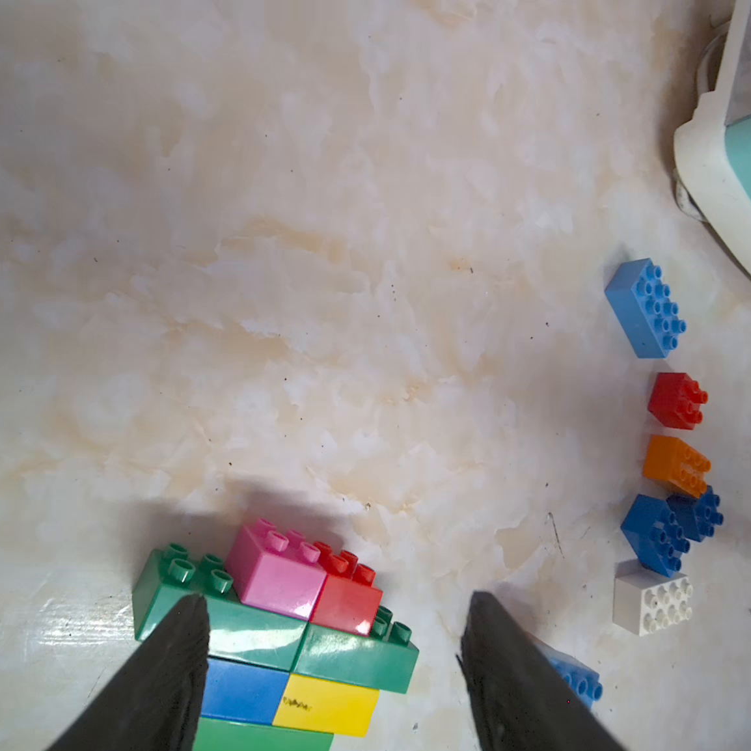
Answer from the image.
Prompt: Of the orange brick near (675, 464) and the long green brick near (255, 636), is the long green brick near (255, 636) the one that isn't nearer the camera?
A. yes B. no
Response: B

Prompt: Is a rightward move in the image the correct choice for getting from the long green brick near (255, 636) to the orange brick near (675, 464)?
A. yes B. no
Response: A

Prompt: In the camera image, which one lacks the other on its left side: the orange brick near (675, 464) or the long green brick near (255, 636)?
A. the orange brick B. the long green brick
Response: B

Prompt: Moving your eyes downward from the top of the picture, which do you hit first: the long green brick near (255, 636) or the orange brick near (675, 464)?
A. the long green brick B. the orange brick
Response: B

